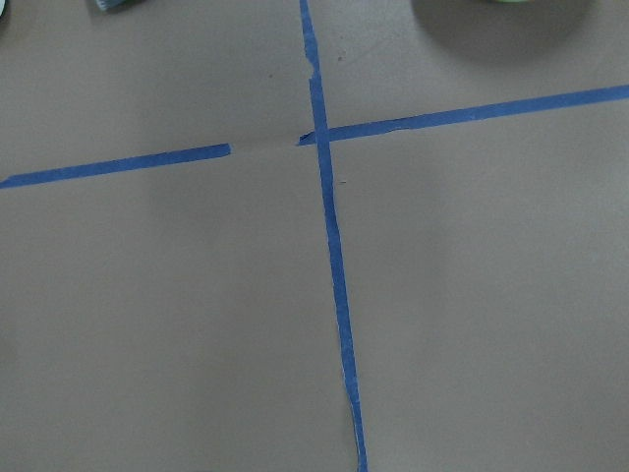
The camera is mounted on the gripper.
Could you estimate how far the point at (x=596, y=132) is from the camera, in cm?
approx. 33.1 cm
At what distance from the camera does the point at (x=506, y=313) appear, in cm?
approx. 33.3 cm
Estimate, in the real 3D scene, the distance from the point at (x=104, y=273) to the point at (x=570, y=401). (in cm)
approx. 36.3 cm
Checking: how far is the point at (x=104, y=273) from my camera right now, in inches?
approx. 14.1 in
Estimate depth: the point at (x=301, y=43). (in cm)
approx. 35.1 cm
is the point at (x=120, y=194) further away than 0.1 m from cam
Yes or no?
yes
